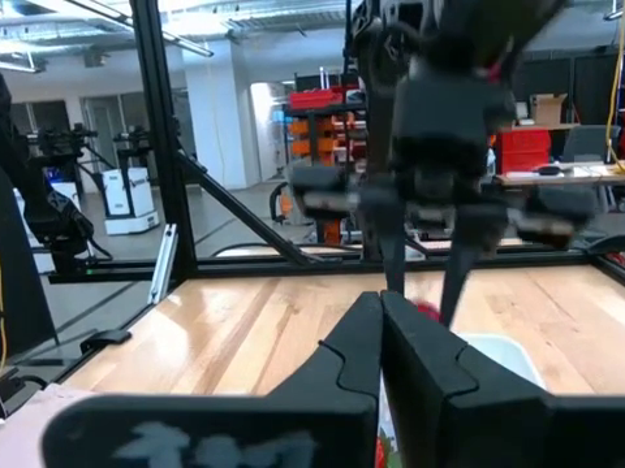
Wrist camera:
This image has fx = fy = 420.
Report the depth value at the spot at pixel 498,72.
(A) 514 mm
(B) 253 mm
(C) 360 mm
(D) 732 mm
B
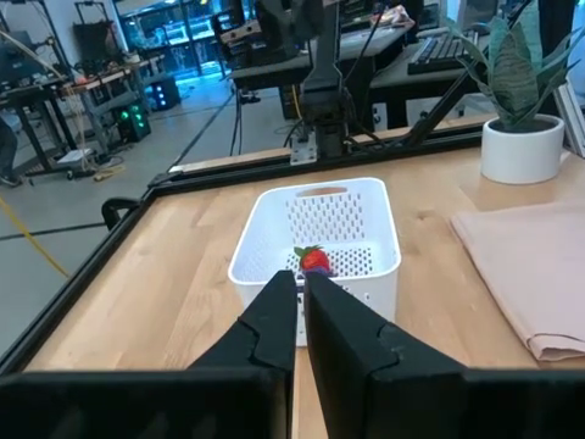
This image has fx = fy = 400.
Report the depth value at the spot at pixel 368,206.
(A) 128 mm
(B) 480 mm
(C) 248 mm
B
